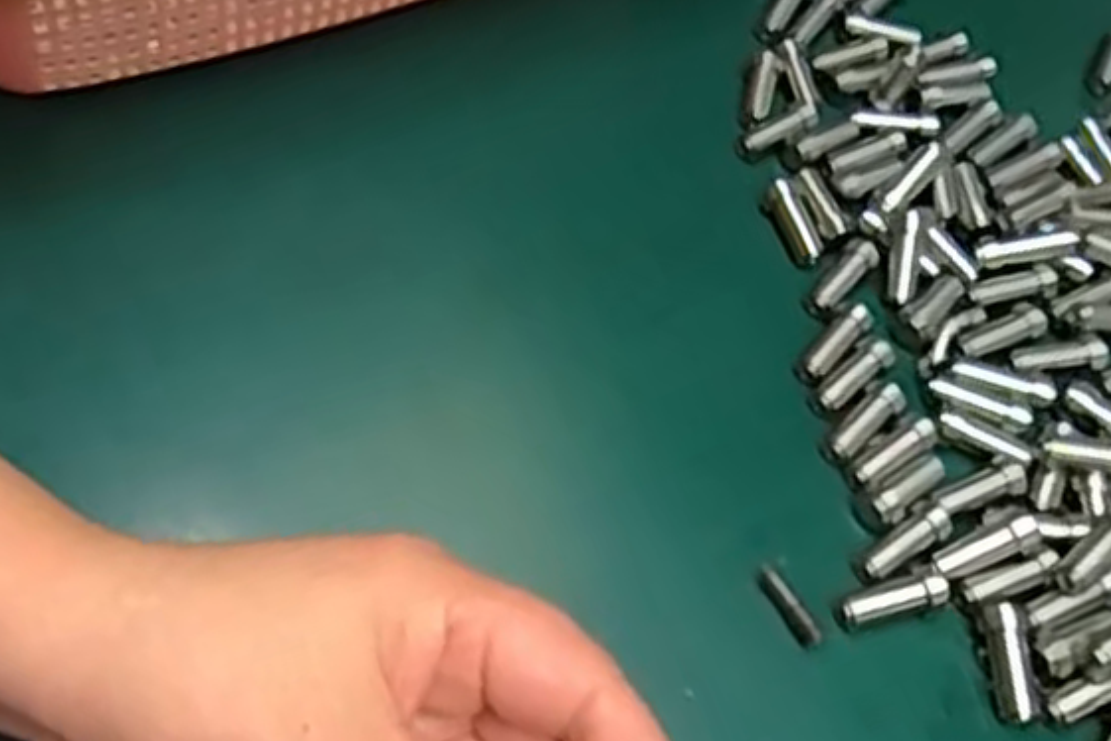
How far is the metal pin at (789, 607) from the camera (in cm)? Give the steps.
Edge pixels: (762, 567), (816, 647)
Real span ≈ 2.4 cm
Span in pixels = sqrt((816 - 762)^2 + (647 - 567)^2) = 97 px
Focal length ≈ 1250 px
Depth = focal length * real span / span in pixels = 1250 * 2.4 / 97 = 30.9 cm
